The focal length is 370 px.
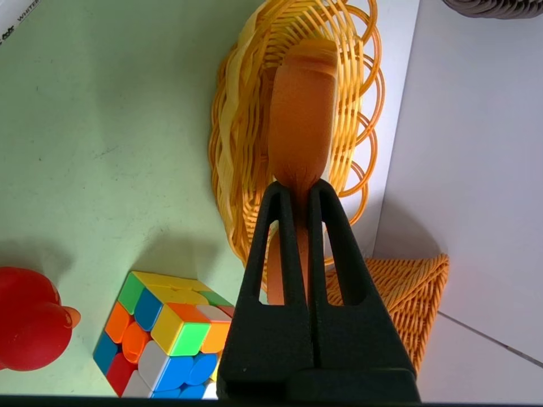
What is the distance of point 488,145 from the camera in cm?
33.4

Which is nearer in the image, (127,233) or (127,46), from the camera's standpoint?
(127,46)

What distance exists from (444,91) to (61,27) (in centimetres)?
32.3

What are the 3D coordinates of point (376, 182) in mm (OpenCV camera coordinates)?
(113, -23, 398)

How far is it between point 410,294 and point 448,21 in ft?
0.803

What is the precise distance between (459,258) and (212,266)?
268mm

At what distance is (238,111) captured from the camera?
0.172 metres

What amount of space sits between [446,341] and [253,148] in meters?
0.365

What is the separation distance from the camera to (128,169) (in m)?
0.183

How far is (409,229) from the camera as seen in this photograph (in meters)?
0.411

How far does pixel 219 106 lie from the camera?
196mm

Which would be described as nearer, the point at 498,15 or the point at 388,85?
the point at 498,15

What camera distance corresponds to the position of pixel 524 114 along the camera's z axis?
0.309 m

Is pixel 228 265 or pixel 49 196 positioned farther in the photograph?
pixel 228 265

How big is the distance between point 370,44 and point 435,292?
0.262 meters

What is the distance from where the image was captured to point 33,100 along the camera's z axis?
0.472ft

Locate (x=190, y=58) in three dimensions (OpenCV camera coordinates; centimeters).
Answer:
(-4.2, -7.5, 18.8)

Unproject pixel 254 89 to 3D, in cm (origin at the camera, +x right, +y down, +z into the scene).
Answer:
(-0.8, -5.3, 17.0)

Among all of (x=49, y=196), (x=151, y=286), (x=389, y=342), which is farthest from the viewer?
(x=151, y=286)

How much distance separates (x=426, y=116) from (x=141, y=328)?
0.322 metres

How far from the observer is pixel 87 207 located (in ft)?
0.573

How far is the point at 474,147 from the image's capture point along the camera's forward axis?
34.3cm

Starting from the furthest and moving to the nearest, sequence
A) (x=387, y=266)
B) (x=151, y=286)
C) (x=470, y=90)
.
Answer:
(x=387, y=266), (x=470, y=90), (x=151, y=286)
